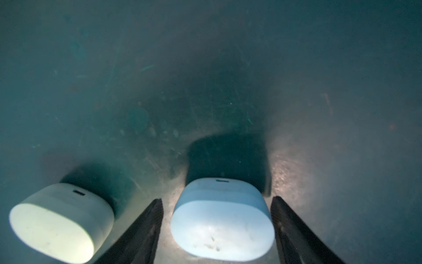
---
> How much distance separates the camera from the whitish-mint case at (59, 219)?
The whitish-mint case at (59, 219) is at a depth of 92 millimetres.
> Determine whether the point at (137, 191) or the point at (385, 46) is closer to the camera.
From the camera's viewpoint, the closer of the point at (137, 191) and the point at (385, 46) is the point at (385, 46).
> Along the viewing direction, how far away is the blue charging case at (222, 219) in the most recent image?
The z-distance from the camera to the blue charging case at (222, 219) in the most recent image is 77 millimetres.
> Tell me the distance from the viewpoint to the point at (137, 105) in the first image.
The point at (137, 105) in the first image lies at roughly 93 millimetres from the camera.
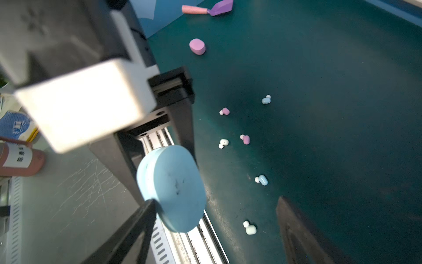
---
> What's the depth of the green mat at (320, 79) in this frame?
The depth of the green mat at (320, 79) is 399 millimetres.
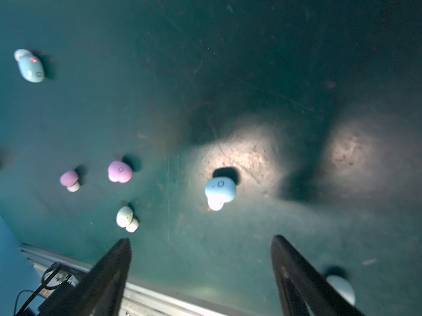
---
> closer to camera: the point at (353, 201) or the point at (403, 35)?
Between the point at (403, 35) and the point at (353, 201), the nearer to the camera turns out to be the point at (403, 35).
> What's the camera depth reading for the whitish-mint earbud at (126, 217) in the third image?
The whitish-mint earbud at (126, 217) in the third image has a depth from the camera of 179 millimetres.
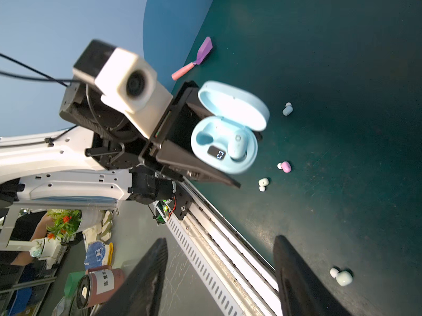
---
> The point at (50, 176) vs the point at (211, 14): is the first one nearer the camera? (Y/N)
Y
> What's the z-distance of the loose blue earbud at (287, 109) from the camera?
The loose blue earbud at (287, 109) is at a depth of 373 millimetres.
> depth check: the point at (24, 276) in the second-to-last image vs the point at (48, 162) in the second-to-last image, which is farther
When the point at (24, 276) in the second-to-last image and the point at (48, 162) in the second-to-last image are compared by camera distance, the farther is the point at (24, 276) in the second-to-last image.
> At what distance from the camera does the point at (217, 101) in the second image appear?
Measured from the camera, the point at (217, 101) in the second image is 438 millimetres away.
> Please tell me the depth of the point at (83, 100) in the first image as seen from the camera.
From the lens, the point at (83, 100) in the first image is about 95 millimetres away.
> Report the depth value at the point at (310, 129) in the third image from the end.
The point at (310, 129) in the third image from the end is at a depth of 358 millimetres.
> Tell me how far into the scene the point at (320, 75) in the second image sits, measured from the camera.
Relative to the camera, the point at (320, 75) in the second image sits at a depth of 404 millimetres.
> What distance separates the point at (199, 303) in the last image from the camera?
Seen from the camera, the point at (199, 303) in the last image lies at a depth of 432 millimetres.
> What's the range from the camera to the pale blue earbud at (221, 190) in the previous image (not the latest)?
From where the picture was taken, the pale blue earbud at (221, 190) in the previous image (not the latest) is about 119 millimetres away.
